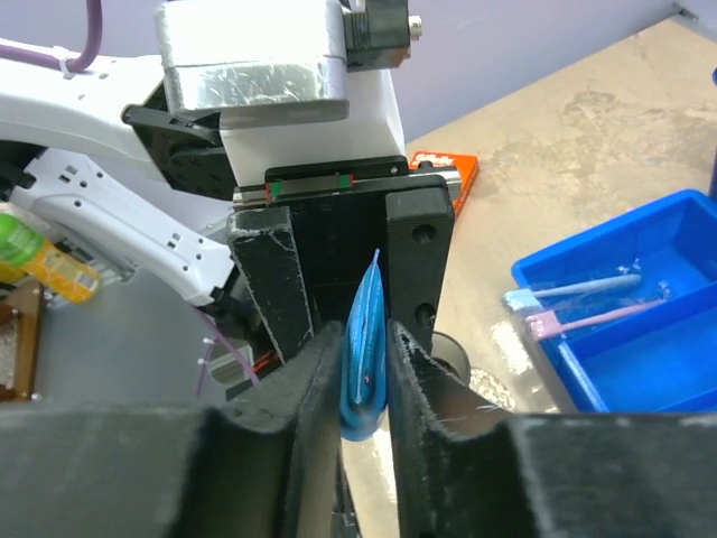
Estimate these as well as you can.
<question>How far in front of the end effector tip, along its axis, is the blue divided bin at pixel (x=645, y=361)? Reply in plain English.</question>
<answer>130 mm.</answer>
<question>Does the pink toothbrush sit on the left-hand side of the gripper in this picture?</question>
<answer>no</answer>
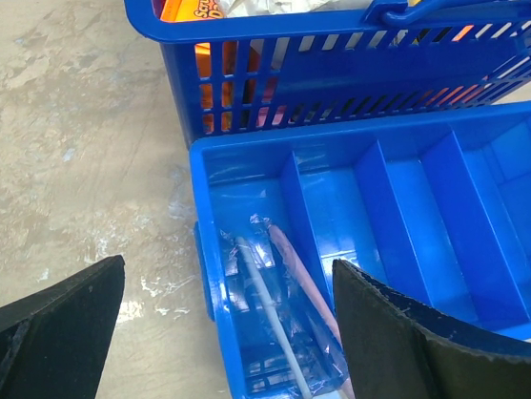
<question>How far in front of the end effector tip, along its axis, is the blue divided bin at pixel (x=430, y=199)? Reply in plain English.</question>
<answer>185 mm.</answer>
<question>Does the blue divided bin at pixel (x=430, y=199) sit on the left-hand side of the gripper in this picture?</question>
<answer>no</answer>
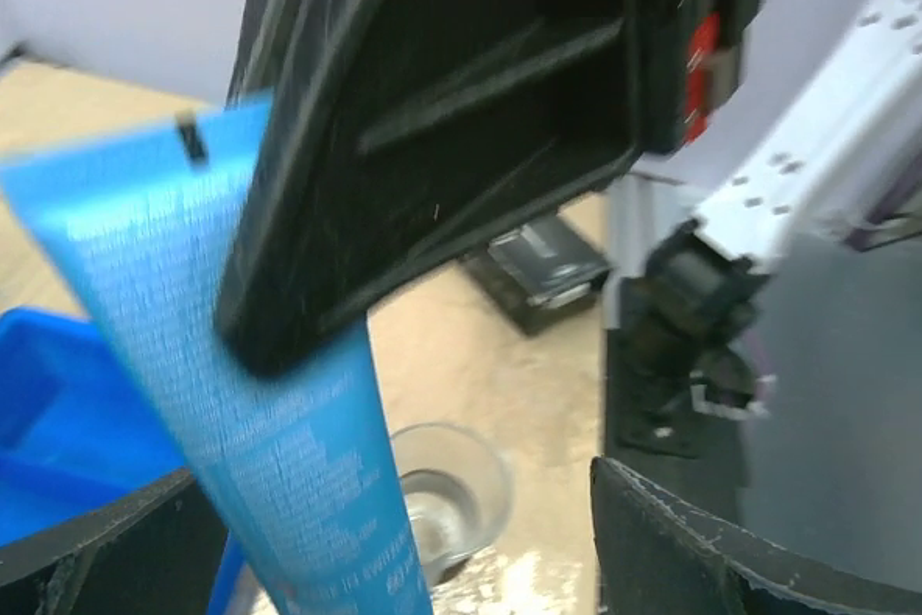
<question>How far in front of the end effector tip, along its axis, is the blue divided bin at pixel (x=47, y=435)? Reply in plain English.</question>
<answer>175 mm.</answer>
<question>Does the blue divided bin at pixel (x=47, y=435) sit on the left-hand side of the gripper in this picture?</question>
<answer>yes</answer>
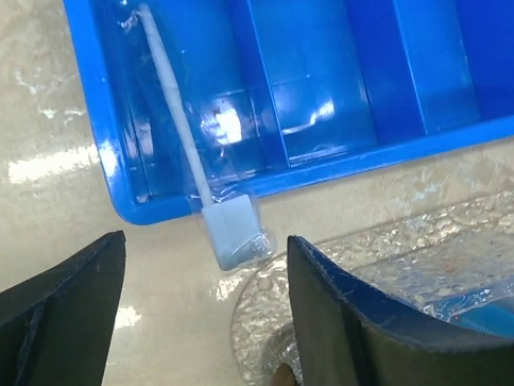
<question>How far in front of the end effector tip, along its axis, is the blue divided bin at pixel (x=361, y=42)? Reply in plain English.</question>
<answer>171 mm.</answer>
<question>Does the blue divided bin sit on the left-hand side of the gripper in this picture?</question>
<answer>no</answer>
